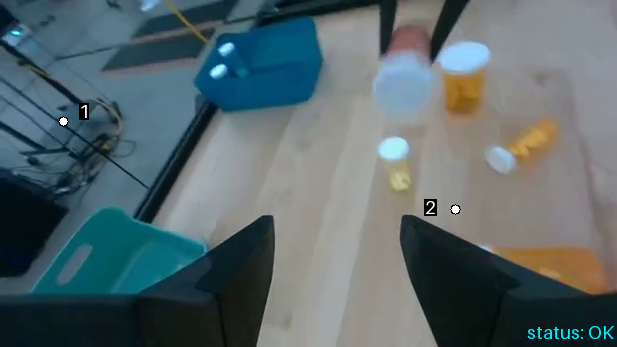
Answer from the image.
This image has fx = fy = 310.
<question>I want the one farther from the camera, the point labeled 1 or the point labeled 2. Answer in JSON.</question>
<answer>{"estimate": "point labeled 1"}</answer>
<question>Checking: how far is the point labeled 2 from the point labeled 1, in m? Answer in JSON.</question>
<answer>{"estimate_m": 3.265}</answer>
